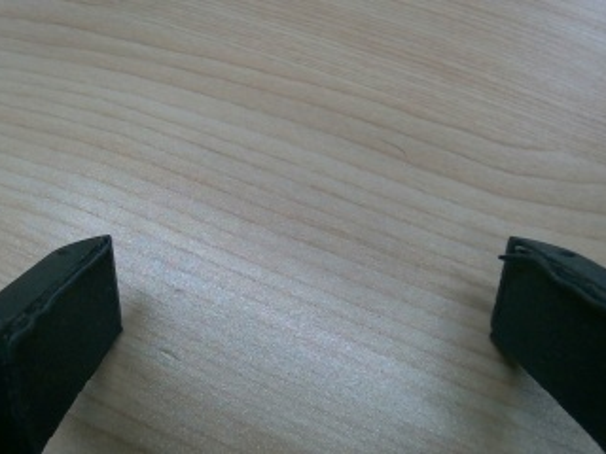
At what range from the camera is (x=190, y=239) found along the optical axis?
106 millimetres

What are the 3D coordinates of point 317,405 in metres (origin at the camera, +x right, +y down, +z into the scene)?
(0.003, 0.039, 0.090)

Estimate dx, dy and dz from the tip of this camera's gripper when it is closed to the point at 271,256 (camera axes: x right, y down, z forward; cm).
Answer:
(-0.7, 0.1, -0.7)

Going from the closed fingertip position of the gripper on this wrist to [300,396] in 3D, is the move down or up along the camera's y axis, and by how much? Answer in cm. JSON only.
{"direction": "down", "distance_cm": 3.1}

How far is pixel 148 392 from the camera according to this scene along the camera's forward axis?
3.50 inches

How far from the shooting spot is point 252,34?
143 mm

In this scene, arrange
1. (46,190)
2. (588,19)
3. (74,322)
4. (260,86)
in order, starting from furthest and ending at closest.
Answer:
(588,19), (260,86), (46,190), (74,322)

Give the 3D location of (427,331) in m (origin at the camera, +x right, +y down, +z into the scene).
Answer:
(0.029, 0.025, 0.100)

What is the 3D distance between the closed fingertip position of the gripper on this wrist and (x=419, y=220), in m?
0.03

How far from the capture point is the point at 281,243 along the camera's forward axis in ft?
0.35

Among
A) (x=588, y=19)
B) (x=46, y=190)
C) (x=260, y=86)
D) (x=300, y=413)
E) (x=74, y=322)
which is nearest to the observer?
(x=74, y=322)

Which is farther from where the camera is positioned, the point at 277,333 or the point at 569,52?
the point at 569,52

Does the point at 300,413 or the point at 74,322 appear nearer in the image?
the point at 74,322

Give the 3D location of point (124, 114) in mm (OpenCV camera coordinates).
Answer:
(-56, -35, 124)

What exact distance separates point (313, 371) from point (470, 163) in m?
0.07

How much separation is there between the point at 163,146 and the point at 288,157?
0.04 meters

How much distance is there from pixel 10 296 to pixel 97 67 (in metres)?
0.10

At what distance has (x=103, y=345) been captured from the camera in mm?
78

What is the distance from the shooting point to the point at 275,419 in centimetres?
8.8

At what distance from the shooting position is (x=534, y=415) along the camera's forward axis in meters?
0.09

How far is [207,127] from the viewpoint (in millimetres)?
123

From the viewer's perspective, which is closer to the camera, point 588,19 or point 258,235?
point 258,235

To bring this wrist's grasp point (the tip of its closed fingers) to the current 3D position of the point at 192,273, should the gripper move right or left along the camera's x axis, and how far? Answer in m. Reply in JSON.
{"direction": "left", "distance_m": 0.027}

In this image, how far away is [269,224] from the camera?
4.32 inches

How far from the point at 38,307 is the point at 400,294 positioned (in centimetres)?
7.8

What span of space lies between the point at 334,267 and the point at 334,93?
0.06m
